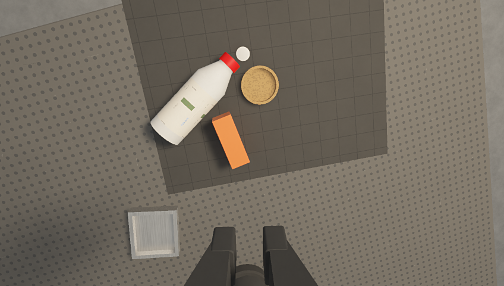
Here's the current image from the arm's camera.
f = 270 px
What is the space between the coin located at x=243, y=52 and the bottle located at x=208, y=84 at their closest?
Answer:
approximately 13 mm
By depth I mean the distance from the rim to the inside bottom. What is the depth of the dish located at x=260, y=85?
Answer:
approximately 7 mm
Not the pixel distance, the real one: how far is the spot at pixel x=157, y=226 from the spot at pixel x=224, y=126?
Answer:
approximately 213 mm
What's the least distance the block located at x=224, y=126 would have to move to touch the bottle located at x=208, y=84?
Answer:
approximately 13 mm
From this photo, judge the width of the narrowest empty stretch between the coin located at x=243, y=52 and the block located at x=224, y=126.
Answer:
approximately 81 mm
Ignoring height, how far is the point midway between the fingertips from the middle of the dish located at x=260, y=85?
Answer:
approximately 87 mm
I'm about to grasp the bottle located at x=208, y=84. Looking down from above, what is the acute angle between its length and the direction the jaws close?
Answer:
approximately 45 deg
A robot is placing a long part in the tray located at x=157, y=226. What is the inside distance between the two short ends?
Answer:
approximately 73 mm
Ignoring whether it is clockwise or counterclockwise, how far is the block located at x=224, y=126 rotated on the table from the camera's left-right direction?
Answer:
approximately 69 deg
